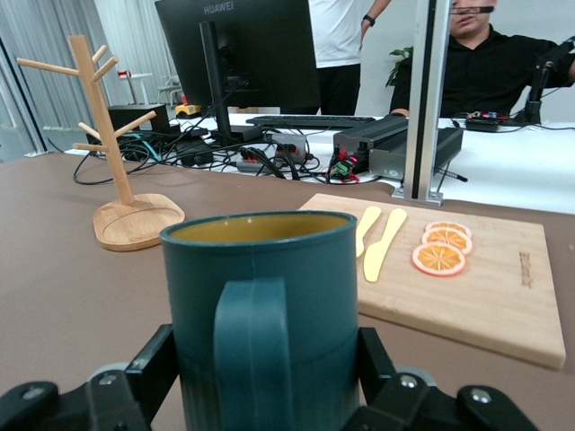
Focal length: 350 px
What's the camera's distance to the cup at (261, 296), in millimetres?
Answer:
101 mm
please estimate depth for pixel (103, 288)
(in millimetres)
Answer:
427 mm
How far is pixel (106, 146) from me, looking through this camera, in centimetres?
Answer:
59.1 cm
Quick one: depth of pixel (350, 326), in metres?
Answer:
0.129 m
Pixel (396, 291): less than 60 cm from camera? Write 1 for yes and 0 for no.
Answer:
1
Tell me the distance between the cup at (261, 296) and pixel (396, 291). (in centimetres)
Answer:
28.7 cm
